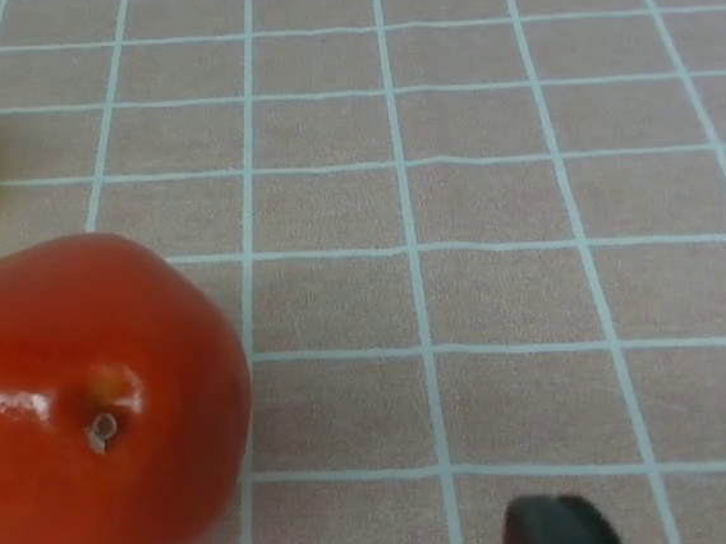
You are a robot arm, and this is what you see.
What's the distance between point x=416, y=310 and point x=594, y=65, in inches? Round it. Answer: 5 in
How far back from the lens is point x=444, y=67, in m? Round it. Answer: That's 0.41 m.
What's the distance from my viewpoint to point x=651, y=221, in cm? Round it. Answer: The depth is 36 cm.
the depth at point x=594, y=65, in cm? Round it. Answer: I'd say 41 cm.
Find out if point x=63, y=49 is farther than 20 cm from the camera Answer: Yes
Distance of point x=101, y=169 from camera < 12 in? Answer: No
